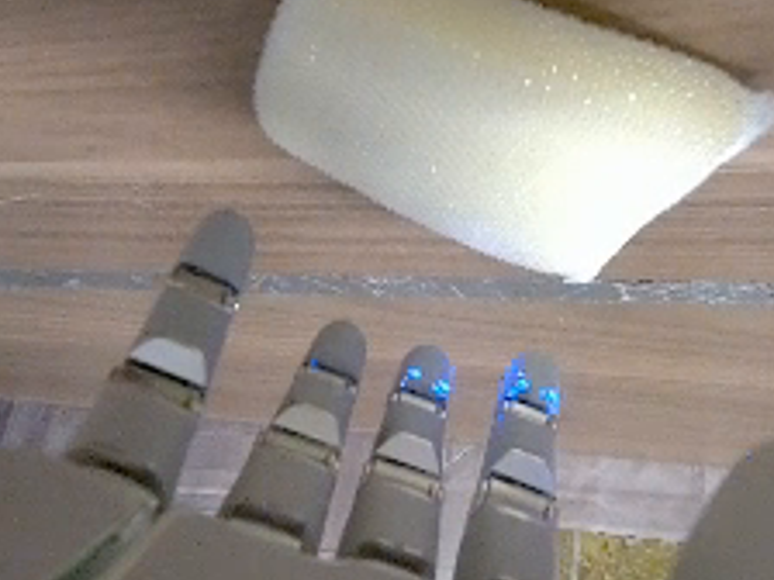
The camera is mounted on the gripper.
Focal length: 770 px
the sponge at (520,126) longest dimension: 10 cm
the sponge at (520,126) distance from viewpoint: 17 cm
